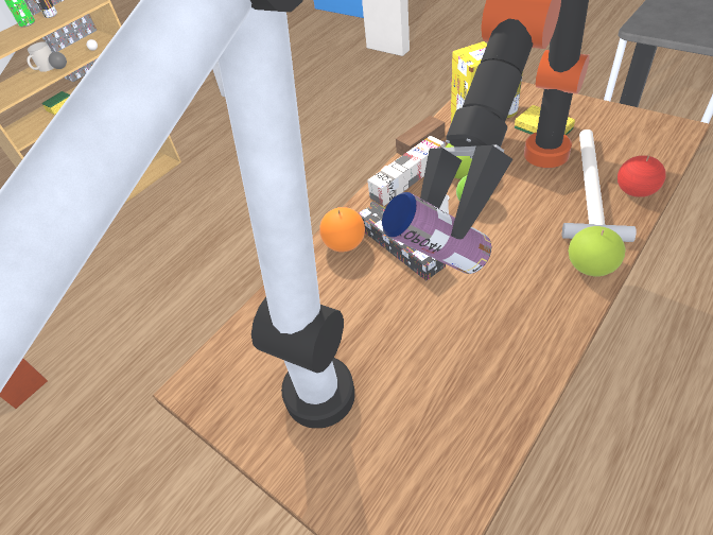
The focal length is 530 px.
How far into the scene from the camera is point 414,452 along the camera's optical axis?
2.402ft

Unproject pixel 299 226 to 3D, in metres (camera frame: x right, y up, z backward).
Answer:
(-0.058, 0.041, -0.539)

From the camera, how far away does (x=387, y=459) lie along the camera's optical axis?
28.73 inches

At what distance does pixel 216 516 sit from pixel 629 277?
159.5cm

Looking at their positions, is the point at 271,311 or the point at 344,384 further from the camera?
the point at 344,384

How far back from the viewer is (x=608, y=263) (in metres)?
0.846

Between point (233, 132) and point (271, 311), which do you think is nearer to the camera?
point (233, 132)

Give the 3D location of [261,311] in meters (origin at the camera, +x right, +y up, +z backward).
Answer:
(-0.118, -0.054, -0.649)

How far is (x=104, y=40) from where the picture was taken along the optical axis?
224.9 cm

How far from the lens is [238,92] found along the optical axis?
0.441 m

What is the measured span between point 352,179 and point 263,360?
1721 mm

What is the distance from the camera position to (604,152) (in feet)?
3.587

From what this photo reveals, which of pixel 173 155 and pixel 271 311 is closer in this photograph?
pixel 271 311

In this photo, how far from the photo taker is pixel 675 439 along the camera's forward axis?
1.564m

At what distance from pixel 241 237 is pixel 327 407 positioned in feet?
5.441

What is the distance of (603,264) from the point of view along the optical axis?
847 mm

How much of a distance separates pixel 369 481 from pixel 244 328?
0.334m
